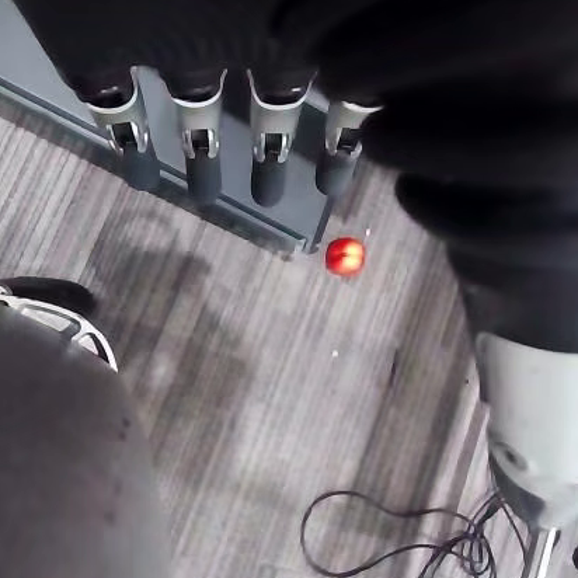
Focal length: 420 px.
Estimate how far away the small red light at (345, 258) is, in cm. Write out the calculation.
Physical size: about 6.2 cm
Edge pixels: (345, 237), (345, 277)
Size in the image = 277 - 237 = 40 px
Depth = focal length * physical size / size in the image = 420 * 6.2 / 40 = 65.1 cm
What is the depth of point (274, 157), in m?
0.159
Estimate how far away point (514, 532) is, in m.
0.844
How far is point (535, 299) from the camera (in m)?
0.071
